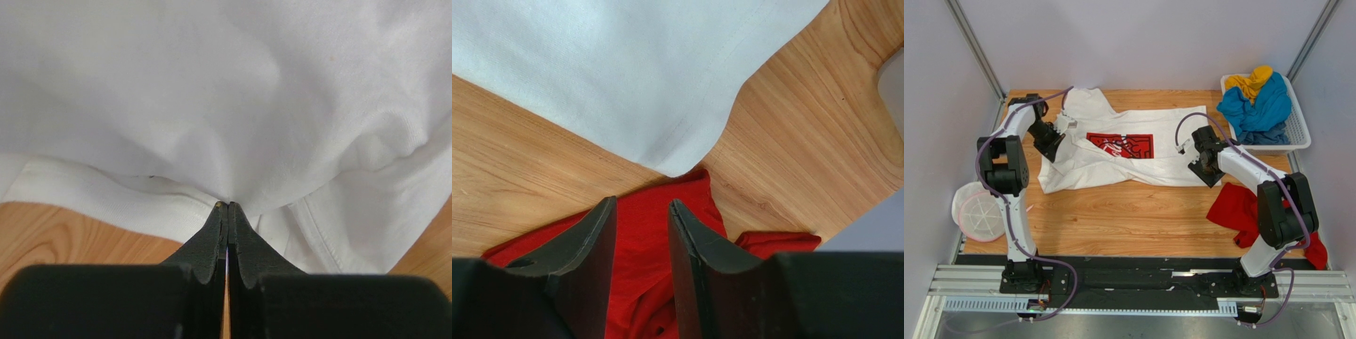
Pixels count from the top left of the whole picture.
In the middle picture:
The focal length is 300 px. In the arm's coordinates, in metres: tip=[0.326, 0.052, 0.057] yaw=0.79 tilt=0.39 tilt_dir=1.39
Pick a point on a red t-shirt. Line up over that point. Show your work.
Red t-shirt: at (642, 283)
Spot straight below the gripper: (618, 154)
Error right in the image ≈ 0.006 m
Error up in the image ≈ -0.108 m
Image right, in the arm's axes = (cos(yaw), sin(yaw)) = (cos(0.79), sin(0.79)) = (0.704, 0.710)
Image up, in the arm's axes = (-sin(yaw), cos(yaw)) = (-0.710, 0.704)
Move = error right · image right + error up · image up = 0.006 · (0.704, 0.710) + (-0.108) · (-0.710, 0.704) = (0.081, -0.072) m
New position = tip + move = (0.326, 0.052) + (0.081, -0.072) = (0.407, -0.020) m
Length of the move = √(0.081² + (-0.072)²) = 0.108 m
Lined up before moving (within 0.02 m)? 0.108 ≥ 0.02, so no
